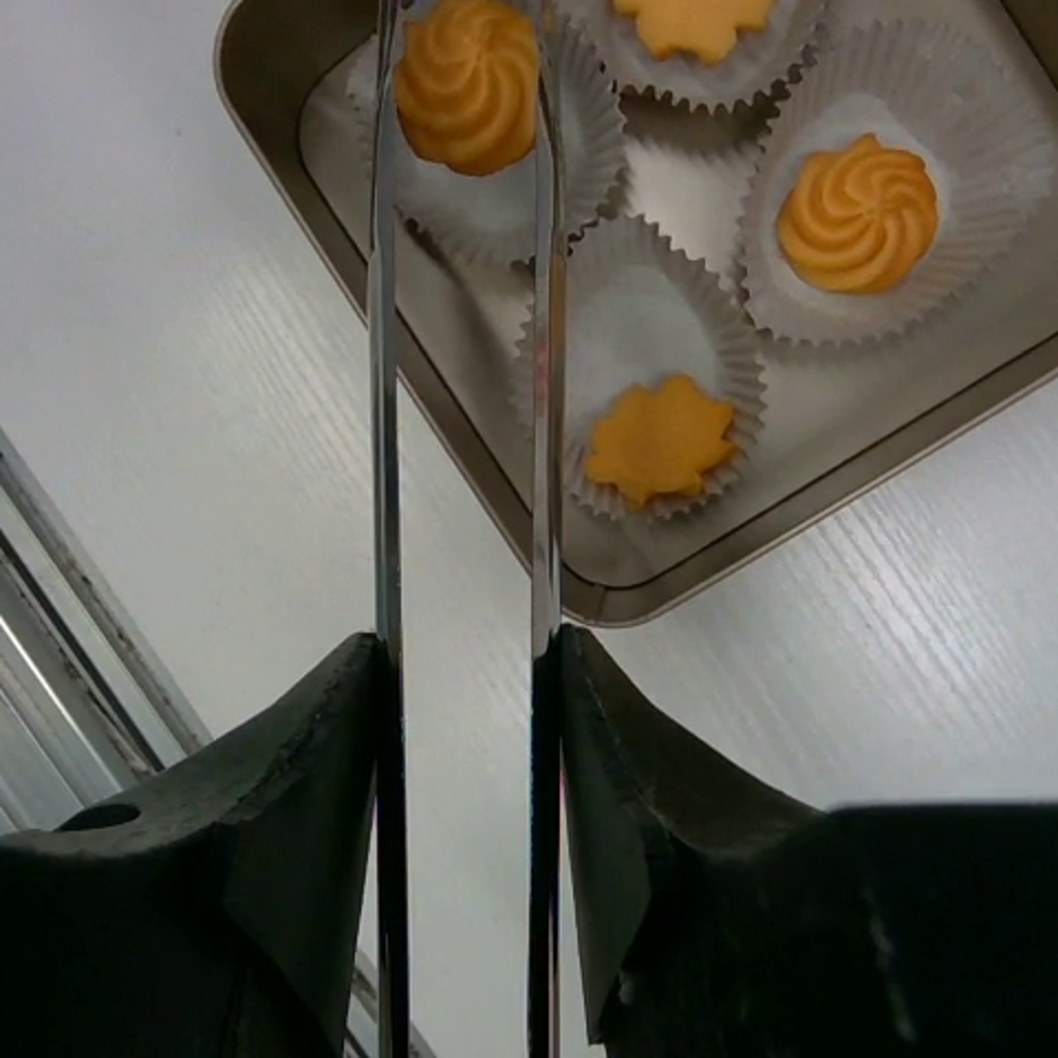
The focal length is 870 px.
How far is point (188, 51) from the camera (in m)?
0.268
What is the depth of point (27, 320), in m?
0.290
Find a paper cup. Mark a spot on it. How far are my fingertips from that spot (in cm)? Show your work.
Where the fingertips would meet: pixel (472, 648), depth ≈ 14.9 cm
Paper cup: pixel (907, 82), depth ≈ 22.5 cm
Ahead = object depth - fingertip depth = 22.5 - 14.9 = 7.6 cm
Right of the fingertips ≈ 11.1 cm
Down from the fingertips ≈ -13.8 cm
Total distance = sqrt(ahead^2 + right^2 + down^2) = sqrt(7.6^2 + 11.1^2 + (-13.8)^2) = 19.3 cm
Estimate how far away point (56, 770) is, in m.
0.310
